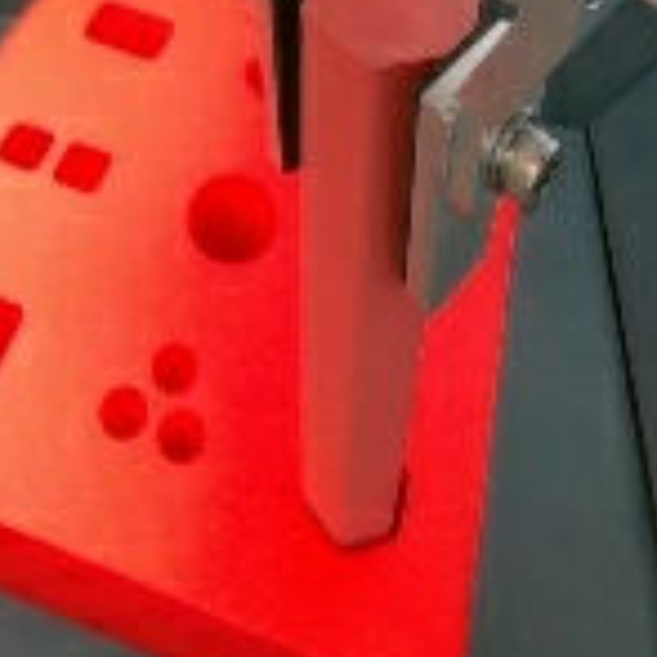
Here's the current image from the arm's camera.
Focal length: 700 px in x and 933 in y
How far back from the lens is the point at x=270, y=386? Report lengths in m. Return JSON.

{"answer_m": 0.233}

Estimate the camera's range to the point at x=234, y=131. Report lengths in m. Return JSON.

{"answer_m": 0.289}

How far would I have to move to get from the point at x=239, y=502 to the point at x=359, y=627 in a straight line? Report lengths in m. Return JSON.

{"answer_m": 0.046}

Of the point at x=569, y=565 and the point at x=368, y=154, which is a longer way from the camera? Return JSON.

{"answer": "point at x=569, y=565"}

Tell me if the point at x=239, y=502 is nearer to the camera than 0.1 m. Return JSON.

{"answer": false}

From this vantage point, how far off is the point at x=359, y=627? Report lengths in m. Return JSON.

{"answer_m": 0.198}

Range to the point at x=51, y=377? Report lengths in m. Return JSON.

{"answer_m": 0.225}

